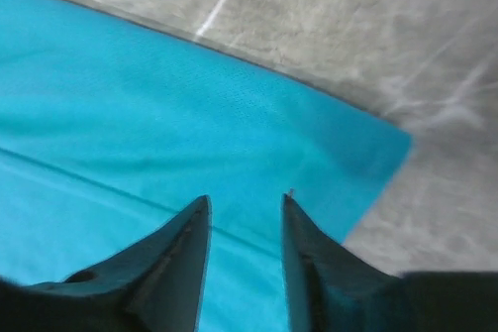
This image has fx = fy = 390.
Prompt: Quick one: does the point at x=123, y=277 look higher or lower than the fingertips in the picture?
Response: Lower

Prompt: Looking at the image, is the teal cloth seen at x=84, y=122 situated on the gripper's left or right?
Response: Left

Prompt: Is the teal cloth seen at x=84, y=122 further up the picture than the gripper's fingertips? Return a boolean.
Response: True

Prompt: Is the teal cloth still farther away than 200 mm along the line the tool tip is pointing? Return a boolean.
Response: False

